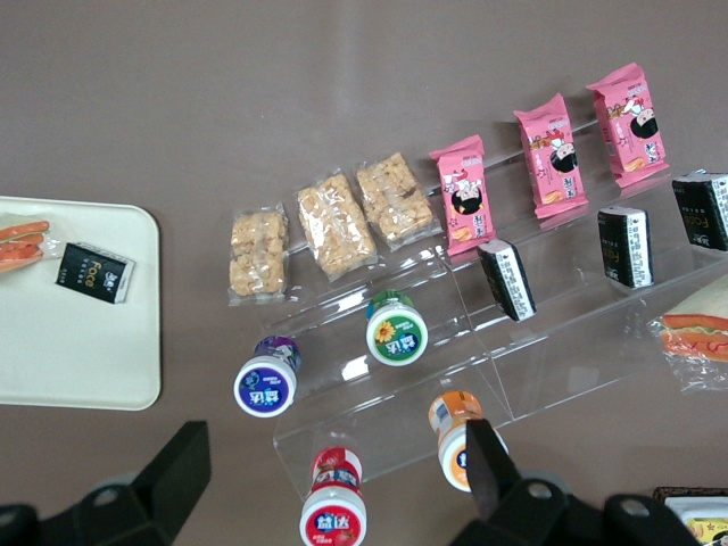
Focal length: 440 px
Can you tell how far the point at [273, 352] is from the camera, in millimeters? 429 mm
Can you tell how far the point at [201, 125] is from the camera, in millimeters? 517 mm
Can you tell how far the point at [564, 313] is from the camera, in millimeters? 566 mm
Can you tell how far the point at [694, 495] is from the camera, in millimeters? 609 mm
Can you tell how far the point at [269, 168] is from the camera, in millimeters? 528 mm
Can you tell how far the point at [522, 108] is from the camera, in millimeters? 523 mm
